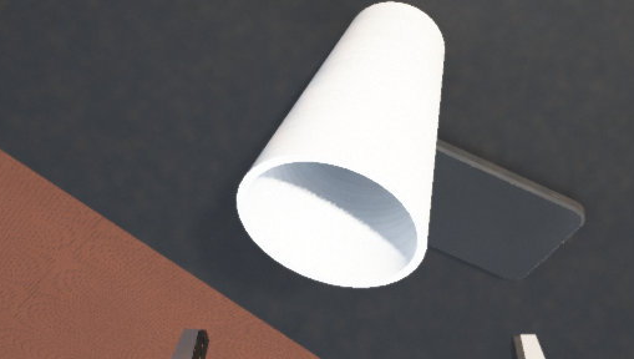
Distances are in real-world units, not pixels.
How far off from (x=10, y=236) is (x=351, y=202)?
2.08m

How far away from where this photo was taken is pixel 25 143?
422mm

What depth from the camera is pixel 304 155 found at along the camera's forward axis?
7.21 inches

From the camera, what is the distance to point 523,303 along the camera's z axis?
1.276 ft

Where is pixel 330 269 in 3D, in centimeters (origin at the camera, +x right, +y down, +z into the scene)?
(0.5, 3.5, 22.9)

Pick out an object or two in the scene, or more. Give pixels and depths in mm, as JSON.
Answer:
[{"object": "phone", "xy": [496, 215], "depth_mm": 327}, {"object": "cup", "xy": [364, 134], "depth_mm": 191}]

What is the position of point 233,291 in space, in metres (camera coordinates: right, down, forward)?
(-0.067, 0.090, 0.484)

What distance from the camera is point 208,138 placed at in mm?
365

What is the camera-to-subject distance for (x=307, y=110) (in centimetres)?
20.6

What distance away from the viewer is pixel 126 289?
6.878ft

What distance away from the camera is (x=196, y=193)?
407 millimetres

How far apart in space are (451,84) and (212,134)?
149mm

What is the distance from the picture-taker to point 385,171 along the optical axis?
18.3 cm
